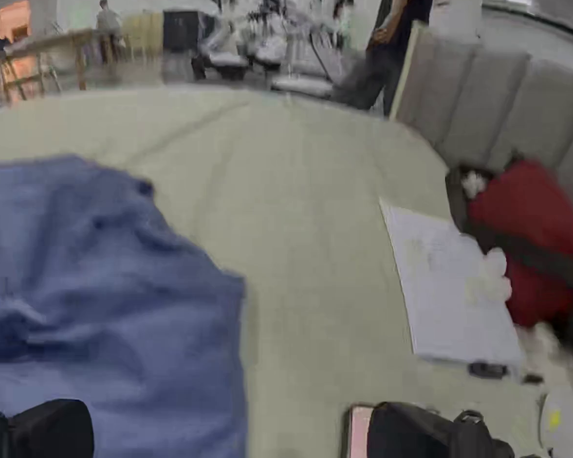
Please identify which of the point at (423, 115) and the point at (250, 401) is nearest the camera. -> The point at (250, 401)
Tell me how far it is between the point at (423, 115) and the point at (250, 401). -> 32.6 in
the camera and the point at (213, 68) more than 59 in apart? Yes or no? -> Yes
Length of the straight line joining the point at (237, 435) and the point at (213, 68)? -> 148.6 in
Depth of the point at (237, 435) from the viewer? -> 4.7 in
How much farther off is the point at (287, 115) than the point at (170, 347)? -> 18.2 in
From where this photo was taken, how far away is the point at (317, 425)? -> 5.3 in
